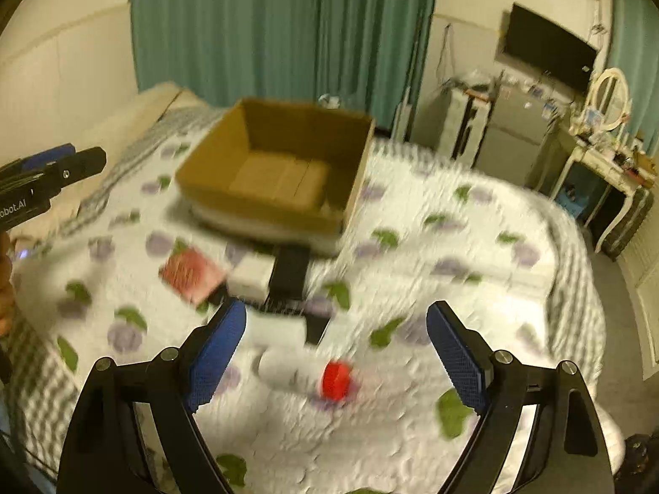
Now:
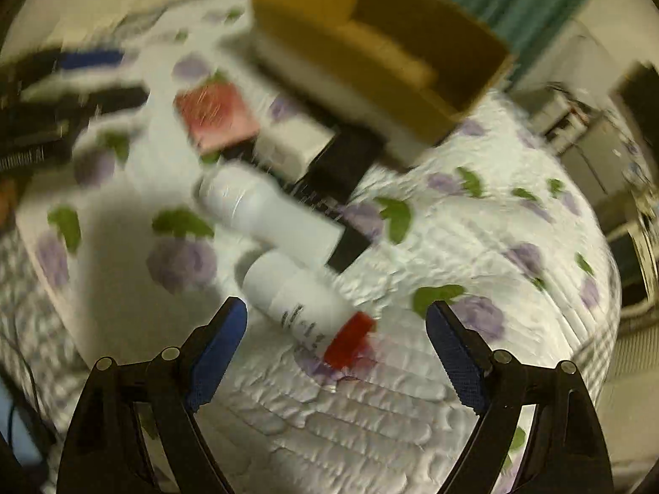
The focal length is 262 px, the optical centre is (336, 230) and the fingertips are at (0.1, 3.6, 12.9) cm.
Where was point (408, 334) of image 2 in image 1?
[374, 362]
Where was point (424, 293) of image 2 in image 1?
[377, 333]
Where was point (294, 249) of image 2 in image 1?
[281, 343]
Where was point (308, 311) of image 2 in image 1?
[302, 371]
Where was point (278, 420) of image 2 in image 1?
[312, 442]
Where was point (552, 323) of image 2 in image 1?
[498, 299]
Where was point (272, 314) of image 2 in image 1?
[282, 382]
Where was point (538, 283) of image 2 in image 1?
[471, 279]
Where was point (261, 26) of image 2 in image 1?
[189, 196]
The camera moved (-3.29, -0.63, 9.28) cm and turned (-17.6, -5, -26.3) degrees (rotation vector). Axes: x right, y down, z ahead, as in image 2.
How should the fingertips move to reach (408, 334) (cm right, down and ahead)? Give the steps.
Match in image 1: (374, 362)
Lens distortion: too large to triangulate
Depth by eye ≈ 14.9 cm
Right of the camera ≈ 4.4 cm
Down from the camera ≈ 6.4 cm
From the fingertips = (right, down, depth) − fingertips = (4.4, 6.4, 14.9) − (0.1, 3.6, 12.9) = (4.3, 2.8, 2.0) cm
Between the fingers? no
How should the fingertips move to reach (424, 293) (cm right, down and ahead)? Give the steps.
Match in image 1: (377, 333)
Lens distortion: too large to triangulate
Depth by eye ≈ 17.7 cm
Right of the camera ≈ 6.3 cm
Down from the camera ≈ 4.6 cm
From the fingertips = (right, down, depth) − fingertips = (6.3, 4.6, 17.7) − (0.1, 3.6, 12.9) = (6.2, 1.0, 4.8) cm
Between the fingers? no
